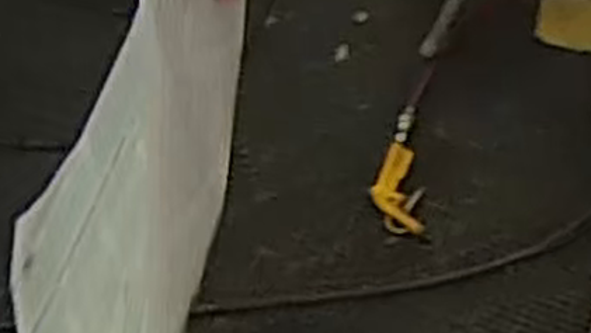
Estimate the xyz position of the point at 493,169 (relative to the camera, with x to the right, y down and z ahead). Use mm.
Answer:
(302, 4, 1671)

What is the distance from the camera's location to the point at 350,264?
1.593 metres

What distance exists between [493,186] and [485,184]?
0.043 ft

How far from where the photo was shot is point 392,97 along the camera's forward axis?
1730mm

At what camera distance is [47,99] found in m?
1.826

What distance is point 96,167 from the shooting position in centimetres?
69.3

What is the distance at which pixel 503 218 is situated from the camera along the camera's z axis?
64.02 inches

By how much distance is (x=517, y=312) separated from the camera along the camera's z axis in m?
1.530

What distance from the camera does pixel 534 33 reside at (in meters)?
1.756

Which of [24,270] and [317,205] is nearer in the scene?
[24,270]

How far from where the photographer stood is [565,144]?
168.1 centimetres

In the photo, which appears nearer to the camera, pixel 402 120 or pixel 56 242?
pixel 56 242

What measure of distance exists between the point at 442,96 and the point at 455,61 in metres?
0.068

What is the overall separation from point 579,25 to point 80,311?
4.311 ft

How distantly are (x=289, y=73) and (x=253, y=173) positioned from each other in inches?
6.87

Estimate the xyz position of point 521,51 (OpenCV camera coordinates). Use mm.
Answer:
(363, -185, 1753)

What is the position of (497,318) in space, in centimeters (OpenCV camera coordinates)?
(28.3, 21.3, 152.9)

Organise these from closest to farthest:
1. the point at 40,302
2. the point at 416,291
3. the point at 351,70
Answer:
1. the point at 40,302
2. the point at 416,291
3. the point at 351,70

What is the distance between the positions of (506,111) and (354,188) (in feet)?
0.892

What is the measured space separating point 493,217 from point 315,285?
0.290 meters

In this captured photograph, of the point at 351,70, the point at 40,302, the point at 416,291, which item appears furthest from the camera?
the point at 351,70

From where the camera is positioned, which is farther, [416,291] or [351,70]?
[351,70]

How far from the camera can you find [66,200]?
726 millimetres
